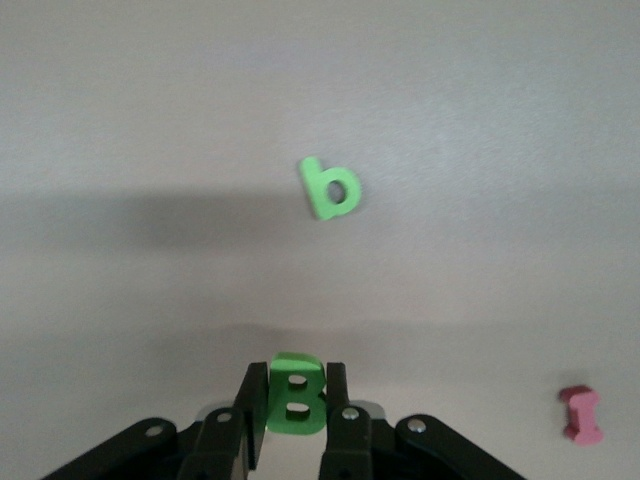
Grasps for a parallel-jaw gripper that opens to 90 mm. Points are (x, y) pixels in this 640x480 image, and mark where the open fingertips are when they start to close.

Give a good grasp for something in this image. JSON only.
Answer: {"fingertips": [[562, 451], [599, 373]]}

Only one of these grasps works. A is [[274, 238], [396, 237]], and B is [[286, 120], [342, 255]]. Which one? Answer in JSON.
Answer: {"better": "B", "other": "misses"}

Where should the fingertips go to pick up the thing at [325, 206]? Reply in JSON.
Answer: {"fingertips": [[288, 200], [373, 166]]}

